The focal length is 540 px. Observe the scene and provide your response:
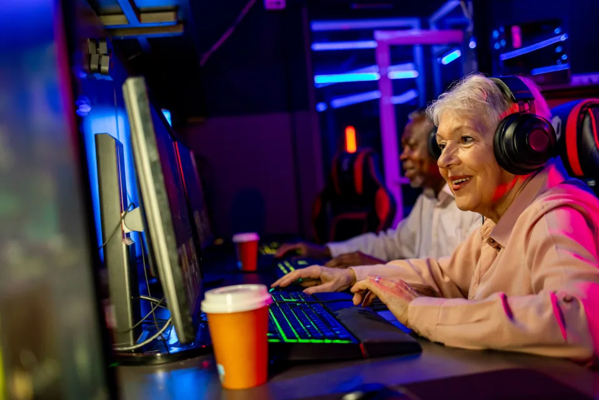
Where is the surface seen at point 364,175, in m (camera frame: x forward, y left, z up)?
(2.88, -0.35, 0.13)

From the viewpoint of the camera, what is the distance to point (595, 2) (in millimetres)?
4281

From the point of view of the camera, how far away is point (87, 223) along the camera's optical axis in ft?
1.72

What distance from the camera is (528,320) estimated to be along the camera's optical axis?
30.3 inches

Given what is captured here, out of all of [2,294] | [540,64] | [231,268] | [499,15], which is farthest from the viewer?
[499,15]

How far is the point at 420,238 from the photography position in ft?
7.75

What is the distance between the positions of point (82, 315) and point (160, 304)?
0.65 m

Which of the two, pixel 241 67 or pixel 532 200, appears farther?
pixel 241 67

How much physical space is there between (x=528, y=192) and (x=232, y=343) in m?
0.66

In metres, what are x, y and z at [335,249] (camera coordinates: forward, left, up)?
(2.20, -0.15, -0.20)

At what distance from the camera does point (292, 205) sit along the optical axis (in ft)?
12.1

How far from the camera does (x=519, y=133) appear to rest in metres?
0.98

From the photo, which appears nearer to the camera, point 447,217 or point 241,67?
point 447,217

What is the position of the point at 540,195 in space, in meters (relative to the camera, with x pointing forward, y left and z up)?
(0.99, -0.45, 0.01)

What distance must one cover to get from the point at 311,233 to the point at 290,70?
1122 mm

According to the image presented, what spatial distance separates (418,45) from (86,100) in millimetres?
3250

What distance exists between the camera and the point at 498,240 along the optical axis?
1041 millimetres

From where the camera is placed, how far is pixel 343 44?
5332 mm

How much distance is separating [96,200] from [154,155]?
0.66m

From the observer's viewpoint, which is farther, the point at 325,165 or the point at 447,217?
the point at 325,165

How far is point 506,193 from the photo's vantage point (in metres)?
1.08

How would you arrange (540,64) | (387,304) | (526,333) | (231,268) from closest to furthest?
(526,333)
(387,304)
(231,268)
(540,64)

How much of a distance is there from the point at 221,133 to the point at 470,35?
191cm
